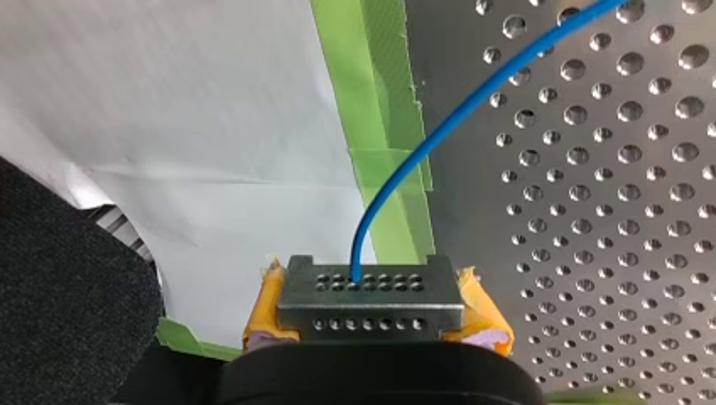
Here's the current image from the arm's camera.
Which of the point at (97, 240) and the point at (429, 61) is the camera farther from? point at (97, 240)
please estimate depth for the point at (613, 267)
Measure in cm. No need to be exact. 25
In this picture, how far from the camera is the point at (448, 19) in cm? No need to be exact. 21
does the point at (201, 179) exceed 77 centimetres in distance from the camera no
